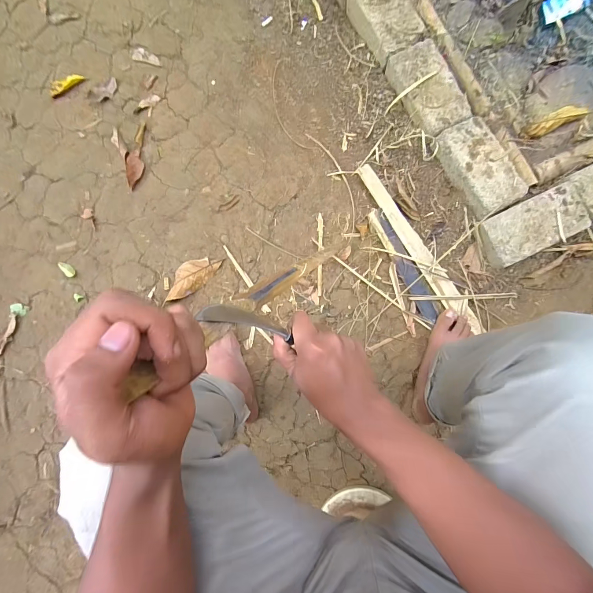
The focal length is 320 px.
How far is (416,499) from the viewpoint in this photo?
27.2 centimetres

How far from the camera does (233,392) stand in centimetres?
50.9

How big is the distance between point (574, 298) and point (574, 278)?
0.04 m

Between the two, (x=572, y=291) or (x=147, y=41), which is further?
(x=147, y=41)

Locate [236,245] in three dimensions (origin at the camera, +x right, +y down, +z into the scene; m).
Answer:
(-0.148, -0.120, 0.804)

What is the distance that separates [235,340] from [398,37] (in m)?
0.80

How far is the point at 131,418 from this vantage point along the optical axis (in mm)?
150

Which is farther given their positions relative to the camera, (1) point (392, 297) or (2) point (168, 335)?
(1) point (392, 297)

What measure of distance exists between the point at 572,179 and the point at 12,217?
1382 millimetres

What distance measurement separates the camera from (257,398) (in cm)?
71.8

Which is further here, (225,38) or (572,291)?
(225,38)

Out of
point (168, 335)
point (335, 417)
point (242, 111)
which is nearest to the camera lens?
point (168, 335)

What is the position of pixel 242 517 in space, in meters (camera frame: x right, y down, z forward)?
(-0.055, 0.227, 0.311)

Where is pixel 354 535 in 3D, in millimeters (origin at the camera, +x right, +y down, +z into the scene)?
(74, 308, 387)

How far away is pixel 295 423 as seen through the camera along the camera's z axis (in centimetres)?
69.8

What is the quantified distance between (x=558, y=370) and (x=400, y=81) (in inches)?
29.86

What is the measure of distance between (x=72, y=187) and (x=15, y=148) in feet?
0.77

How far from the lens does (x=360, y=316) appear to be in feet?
2.37

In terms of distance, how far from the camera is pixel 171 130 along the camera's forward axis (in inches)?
35.08

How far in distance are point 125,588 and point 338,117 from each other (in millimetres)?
940

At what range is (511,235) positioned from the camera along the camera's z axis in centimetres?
67.7

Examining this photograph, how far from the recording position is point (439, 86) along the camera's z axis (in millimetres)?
752

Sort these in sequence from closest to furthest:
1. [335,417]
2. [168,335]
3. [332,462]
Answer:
[168,335]
[335,417]
[332,462]
